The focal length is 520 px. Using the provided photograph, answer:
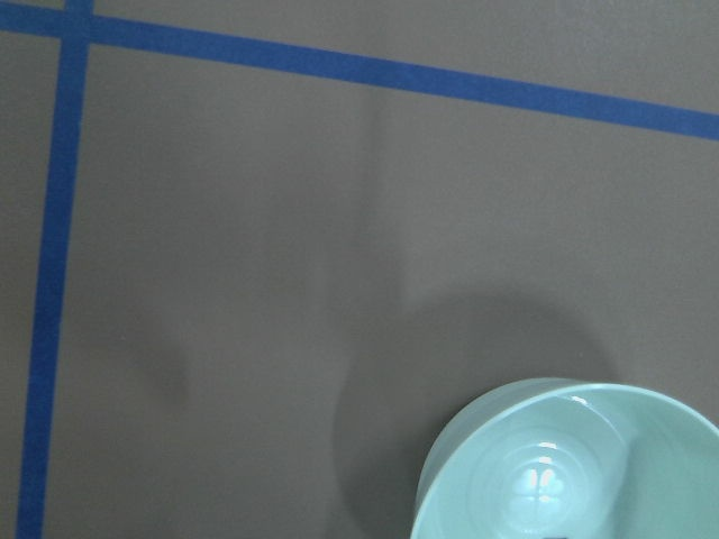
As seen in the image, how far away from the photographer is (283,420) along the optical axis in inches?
8.02

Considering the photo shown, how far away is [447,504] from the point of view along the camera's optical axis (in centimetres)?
20.0

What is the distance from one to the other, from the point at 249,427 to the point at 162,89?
13.1cm

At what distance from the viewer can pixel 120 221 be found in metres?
0.194

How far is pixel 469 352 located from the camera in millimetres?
206

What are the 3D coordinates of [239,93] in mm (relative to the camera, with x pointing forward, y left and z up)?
(193, 44, 66)

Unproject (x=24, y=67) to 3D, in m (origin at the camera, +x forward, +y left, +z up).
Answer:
(0.188, 0.122, 0.074)

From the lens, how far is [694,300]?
0.210 metres

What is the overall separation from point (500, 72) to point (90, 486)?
224 millimetres

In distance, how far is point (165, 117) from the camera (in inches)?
7.58

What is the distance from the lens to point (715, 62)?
0.203 meters

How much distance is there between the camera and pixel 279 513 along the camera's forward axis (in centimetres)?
20.7

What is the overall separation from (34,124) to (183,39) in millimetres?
63

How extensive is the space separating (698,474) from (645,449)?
0.73 inches

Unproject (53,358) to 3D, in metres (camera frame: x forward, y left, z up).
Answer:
(0.197, 0.116, -0.033)

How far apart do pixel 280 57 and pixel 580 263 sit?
0.139 metres

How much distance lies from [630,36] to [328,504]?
217 millimetres

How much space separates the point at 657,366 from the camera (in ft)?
0.692
